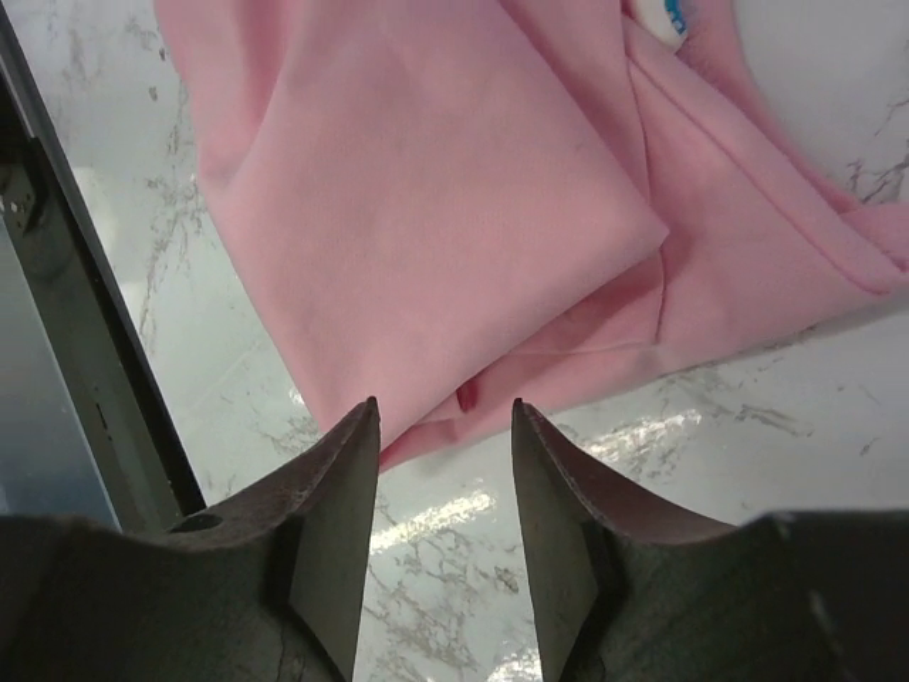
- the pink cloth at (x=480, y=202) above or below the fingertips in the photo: Above
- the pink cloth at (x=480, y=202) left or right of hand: Right
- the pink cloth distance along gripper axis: 5.9 cm
